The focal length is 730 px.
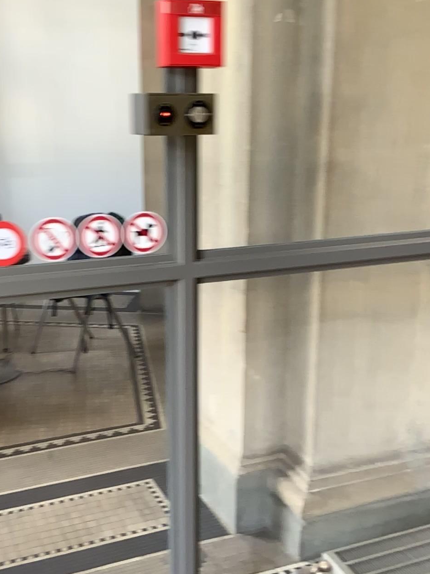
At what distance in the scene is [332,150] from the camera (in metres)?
2.36

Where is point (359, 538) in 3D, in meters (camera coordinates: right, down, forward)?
(0.51, 0.88, 2.55)

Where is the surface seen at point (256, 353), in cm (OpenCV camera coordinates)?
(15, 24, 260)

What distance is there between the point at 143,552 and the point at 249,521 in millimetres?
429

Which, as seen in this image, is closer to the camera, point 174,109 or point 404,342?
point 174,109

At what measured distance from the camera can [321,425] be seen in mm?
2573

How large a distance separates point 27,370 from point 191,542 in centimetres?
251

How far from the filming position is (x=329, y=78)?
90.1 inches

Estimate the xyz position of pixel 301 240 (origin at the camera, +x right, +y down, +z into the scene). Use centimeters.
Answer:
(28, -15, 244)

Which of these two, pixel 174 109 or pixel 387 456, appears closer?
pixel 174 109

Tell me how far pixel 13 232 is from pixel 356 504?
1.63 meters

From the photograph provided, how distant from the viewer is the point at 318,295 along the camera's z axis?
2467mm

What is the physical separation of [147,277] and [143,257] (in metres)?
0.05

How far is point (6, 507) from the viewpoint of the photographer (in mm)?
2837

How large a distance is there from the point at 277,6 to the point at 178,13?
86cm

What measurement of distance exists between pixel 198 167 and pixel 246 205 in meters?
0.21

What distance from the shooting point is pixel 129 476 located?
3075mm

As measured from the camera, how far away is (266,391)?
104 inches

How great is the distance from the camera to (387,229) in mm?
2482

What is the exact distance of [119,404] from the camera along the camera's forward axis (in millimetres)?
3813
